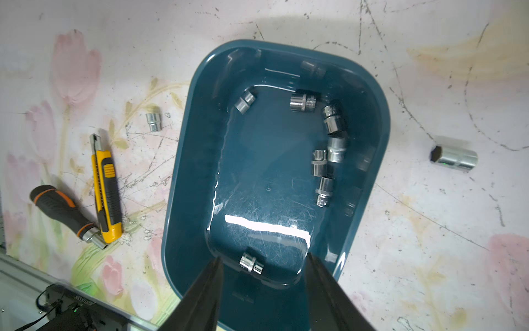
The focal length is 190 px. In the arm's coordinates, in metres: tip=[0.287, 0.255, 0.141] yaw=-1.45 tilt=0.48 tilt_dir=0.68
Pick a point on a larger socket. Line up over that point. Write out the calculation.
Larger socket: at (454, 157)
Going straight down, the gripper lands at: (291, 203)
Error right in the picture: about 0.140 m
Error up in the picture: about 0.051 m
Picture right, in the arm's axes = (cos(yaw), sin(yaw)) = (cos(-1.45), sin(-1.45)) = (0.121, -0.993)
Picture up, in the arm's axes = (-sin(yaw), cos(yaw)) = (0.993, 0.121)
Move = error right * picture right + error up * picture up = 0.140 * (0.121, -0.993) + 0.051 * (0.993, 0.121) = (0.068, -0.133) m
New position = tip + move = (0.287, 0.255) + (0.068, -0.133) = (0.355, 0.122) m
Distance to move = sqrt(0.068^2 + (-0.133)^2) = 0.149 m
Already lined up (within 0.02 m)? 0.149 >= 0.02, so no
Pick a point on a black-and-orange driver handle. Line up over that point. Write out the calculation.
Black-and-orange driver handle: at (62, 212)
Going straight down, the gripper lands at: (291, 203)
Error right in the picture: about -0.368 m
Error up in the picture: about -0.039 m
Picture right, in the arm's axes = (cos(yaw), sin(yaw)) = (cos(-1.45), sin(-1.45)) = (0.121, -0.993)
Picture up, in the arm's axes = (-sin(yaw), cos(yaw)) = (0.993, 0.121)
Move = error right * picture right + error up * picture up = -0.368 * (0.121, -0.993) + (-0.039) * (0.993, 0.121) = (-0.083, 0.361) m
New position = tip + move = (0.287, 0.255) + (-0.083, 0.361) = (0.204, 0.616) m
Distance to move = sqrt((-0.083)^2 + 0.361^2) = 0.370 m
Already lined up (within 0.02 m)? 0.370 >= 0.02, so no
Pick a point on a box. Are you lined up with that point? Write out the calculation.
Box: at (183, 160)
Going straight down, the gripper lands at: (291, 203)
Error right in the picture: about -0.097 m
Error up in the picture: about 0.048 m
Picture right, in the arm's axes = (cos(yaw), sin(yaw)) = (cos(-1.45), sin(-1.45)) = (0.121, -0.993)
Picture up, in the arm's axes = (-sin(yaw), cos(yaw)) = (0.993, 0.121)
Move = error right * picture right + error up * picture up = -0.097 * (0.121, -0.993) + 0.048 * (0.993, 0.121) = (0.036, 0.102) m
New position = tip + move = (0.287, 0.255) + (0.036, 0.102) = (0.323, 0.357) m
Distance to move = sqrt(0.036^2 + 0.102^2) = 0.108 m
Lined up (within 0.02 m)? 0.108 >= 0.02, so no
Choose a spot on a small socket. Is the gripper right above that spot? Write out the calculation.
Small socket: at (153, 121)
Going straight down, the gripper lands at: (291, 203)
Error right in the picture: about -0.184 m
Error up in the picture: about 0.092 m
Picture right, in the arm's axes = (cos(yaw), sin(yaw)) = (cos(-1.45), sin(-1.45)) = (0.121, -0.993)
Picture up, in the arm's axes = (-sin(yaw), cos(yaw)) = (0.993, 0.121)
Move = error right * picture right + error up * picture up = -0.184 * (0.121, -0.993) + 0.092 * (0.993, 0.121) = (0.069, 0.194) m
New position = tip + move = (0.287, 0.255) + (0.069, 0.194) = (0.356, 0.449) m
Distance to move = sqrt(0.069^2 + 0.194^2) = 0.206 m
Lined up (within 0.02 m)? 0.206 >= 0.02, so no
